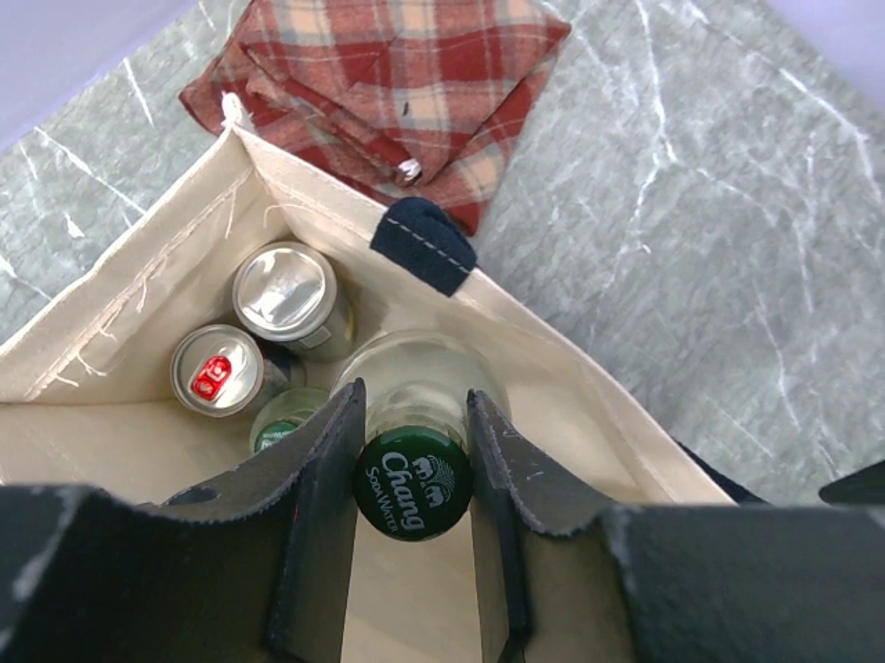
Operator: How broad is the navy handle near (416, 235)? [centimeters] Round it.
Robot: It measures about 4 centimeters.
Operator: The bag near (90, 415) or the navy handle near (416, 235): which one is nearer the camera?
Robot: The navy handle, I think.
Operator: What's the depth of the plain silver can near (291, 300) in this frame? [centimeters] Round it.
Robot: Estimated at 29 centimeters.
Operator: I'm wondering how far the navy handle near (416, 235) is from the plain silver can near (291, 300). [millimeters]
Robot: That's roughly 127 millimeters.
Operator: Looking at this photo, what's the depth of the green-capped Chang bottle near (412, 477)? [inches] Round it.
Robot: Close to 3 inches.
